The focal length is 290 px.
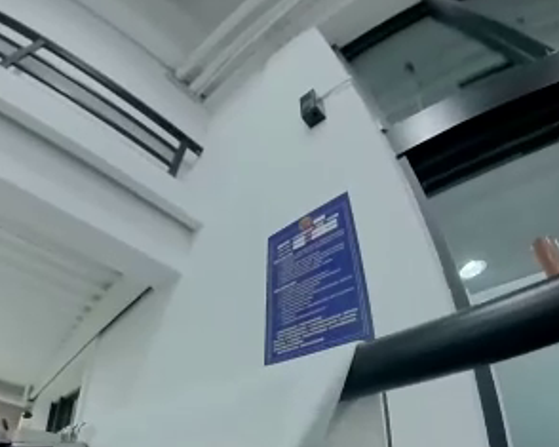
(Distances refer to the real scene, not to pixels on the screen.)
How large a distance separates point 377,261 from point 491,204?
70.2 cm

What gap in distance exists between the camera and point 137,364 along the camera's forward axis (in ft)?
4.051

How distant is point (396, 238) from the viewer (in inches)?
25.06

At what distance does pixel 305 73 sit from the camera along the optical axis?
1801 millimetres

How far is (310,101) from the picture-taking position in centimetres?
124.4

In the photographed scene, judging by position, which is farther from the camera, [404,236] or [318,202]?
[318,202]

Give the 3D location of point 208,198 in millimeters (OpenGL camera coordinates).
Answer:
(-409, 152, -1698)

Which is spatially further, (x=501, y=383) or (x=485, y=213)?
(x=485, y=213)

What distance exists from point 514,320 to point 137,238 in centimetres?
142.2

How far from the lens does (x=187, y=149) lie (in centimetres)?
241.7

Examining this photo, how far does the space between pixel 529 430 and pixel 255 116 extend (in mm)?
2047

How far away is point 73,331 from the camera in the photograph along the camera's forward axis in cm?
235.0

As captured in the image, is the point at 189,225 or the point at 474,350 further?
the point at 189,225

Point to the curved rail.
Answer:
[554,316]

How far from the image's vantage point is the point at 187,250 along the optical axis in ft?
4.891

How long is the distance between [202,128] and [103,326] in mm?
2050

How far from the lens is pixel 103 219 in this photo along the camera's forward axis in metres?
1.205

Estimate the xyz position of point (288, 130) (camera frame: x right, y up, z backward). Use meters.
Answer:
(0.040, 0.445, -1.425)
